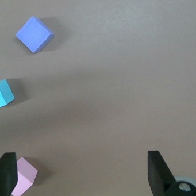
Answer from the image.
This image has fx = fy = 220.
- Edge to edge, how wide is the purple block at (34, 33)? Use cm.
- 6.5 cm.
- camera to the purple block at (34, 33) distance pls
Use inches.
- 20.3 in.
